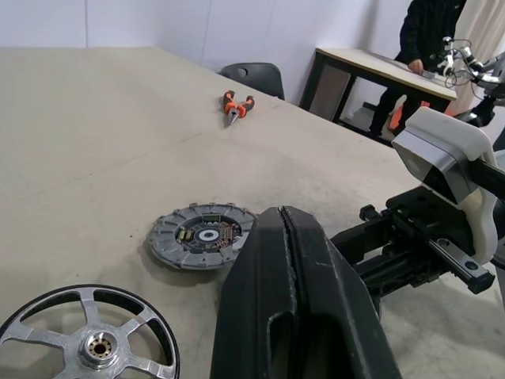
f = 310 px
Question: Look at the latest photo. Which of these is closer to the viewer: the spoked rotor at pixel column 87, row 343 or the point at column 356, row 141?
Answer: The spoked rotor at pixel column 87, row 343

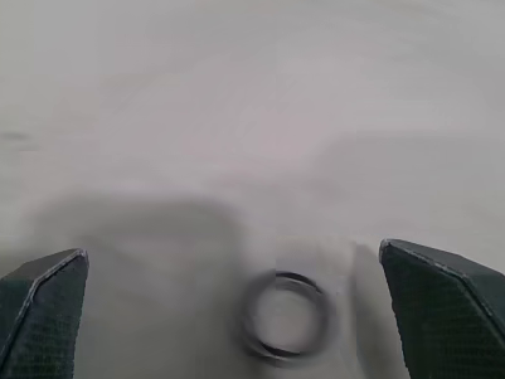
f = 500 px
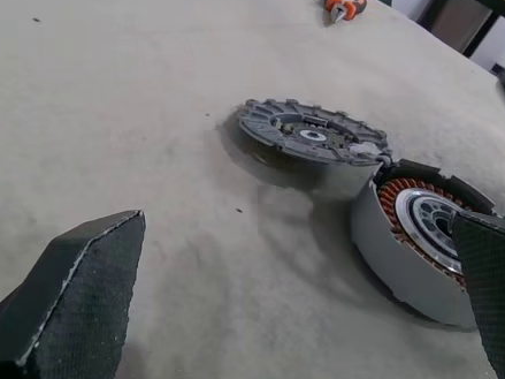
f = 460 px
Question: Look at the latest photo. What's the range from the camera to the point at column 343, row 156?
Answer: Approximately 21.0 cm

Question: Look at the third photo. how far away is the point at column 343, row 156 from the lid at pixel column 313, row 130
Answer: Approximately 4.1 cm

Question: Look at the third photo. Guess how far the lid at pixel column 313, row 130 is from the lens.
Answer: Approximately 24.7 cm

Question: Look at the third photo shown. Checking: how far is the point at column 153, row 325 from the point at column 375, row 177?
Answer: Approximately 12.5 cm

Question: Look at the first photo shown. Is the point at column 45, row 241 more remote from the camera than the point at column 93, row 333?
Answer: Yes

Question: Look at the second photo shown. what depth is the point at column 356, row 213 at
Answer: Approximately 12.8 cm

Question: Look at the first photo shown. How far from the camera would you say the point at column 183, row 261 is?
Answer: Approximately 19.6 cm

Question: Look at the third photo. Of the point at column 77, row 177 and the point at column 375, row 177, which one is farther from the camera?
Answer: The point at column 375, row 177

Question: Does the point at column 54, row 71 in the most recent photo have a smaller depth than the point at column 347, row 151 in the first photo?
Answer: Yes

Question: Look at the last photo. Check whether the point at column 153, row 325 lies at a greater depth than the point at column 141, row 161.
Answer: No

